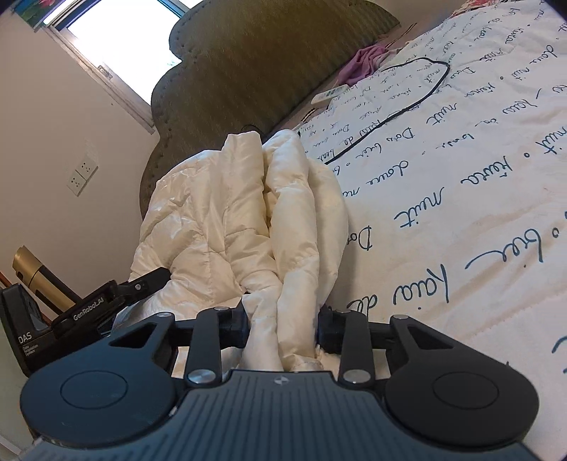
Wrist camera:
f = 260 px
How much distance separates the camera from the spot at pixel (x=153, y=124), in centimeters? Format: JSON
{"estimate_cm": 106.2}
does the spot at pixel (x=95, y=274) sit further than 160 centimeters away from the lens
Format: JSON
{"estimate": false}
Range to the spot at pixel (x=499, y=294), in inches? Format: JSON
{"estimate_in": 3.9}
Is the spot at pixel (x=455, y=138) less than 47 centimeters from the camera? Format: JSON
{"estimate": true}
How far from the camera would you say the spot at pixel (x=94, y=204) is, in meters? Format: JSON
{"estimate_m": 1.018}
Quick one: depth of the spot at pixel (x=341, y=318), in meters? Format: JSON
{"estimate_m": 0.098}
